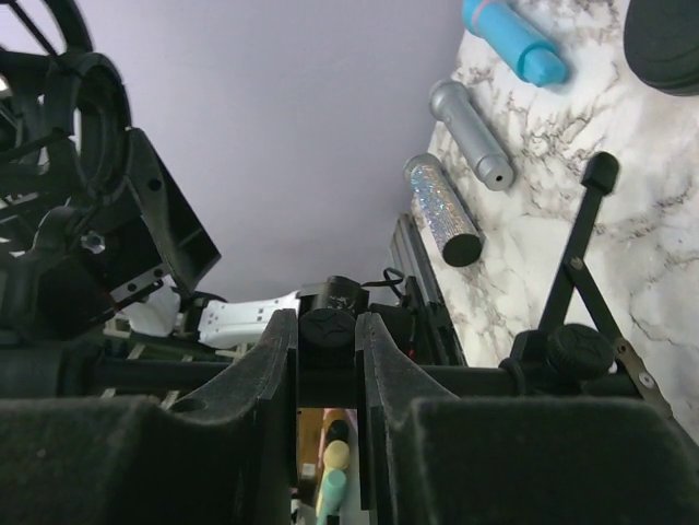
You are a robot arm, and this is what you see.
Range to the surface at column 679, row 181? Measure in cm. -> 20.0 cm
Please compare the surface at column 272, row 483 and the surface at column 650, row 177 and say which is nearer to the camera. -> the surface at column 272, row 483
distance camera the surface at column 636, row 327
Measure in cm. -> 20.9 cm
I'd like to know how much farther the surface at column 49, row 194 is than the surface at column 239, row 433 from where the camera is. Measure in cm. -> 21.3 cm
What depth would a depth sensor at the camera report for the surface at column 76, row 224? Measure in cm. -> 28.6 cm
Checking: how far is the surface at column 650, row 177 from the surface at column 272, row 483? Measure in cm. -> 23.2 cm
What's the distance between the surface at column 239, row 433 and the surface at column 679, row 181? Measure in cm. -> 22.8 cm
